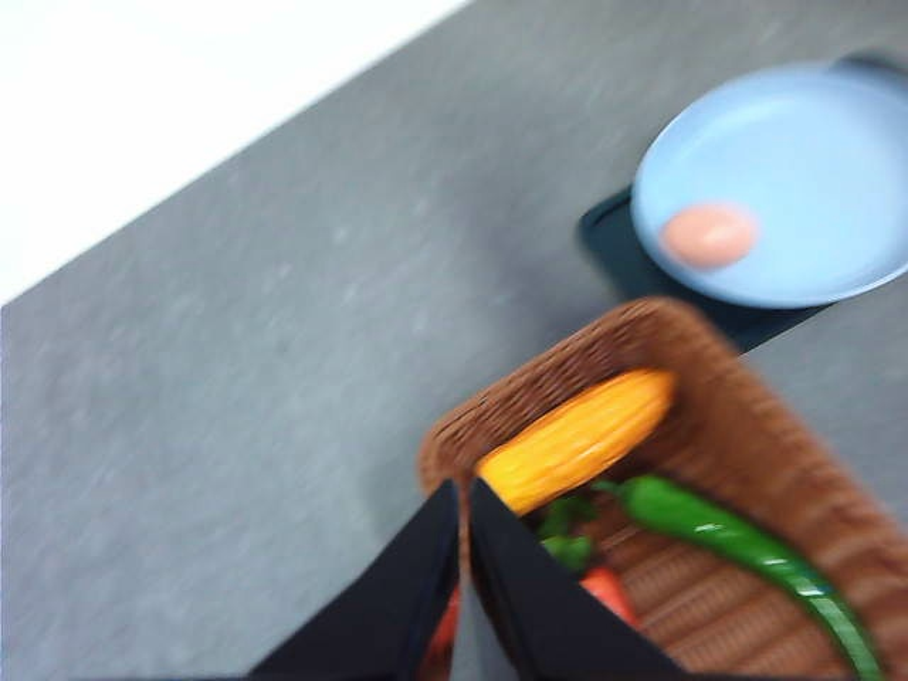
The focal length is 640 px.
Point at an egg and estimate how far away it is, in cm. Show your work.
Position in the image: (707, 234)
Opposite edges: (710, 203), (710, 267)
Span in the image = 267 - 203 = 64 px
True span ≈ 4.5 cm
Distance = focal length · true span / span in the image = 640 · 4.5 / 64 = 45.0 cm
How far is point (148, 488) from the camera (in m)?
0.552
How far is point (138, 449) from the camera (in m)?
0.578
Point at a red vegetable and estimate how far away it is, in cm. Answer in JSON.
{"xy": [600, 580], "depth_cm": 35.7}
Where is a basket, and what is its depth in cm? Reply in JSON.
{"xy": [729, 440], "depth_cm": 38.8}
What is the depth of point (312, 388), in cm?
54.5
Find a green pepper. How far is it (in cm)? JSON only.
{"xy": [663, 507], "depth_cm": 36.4}
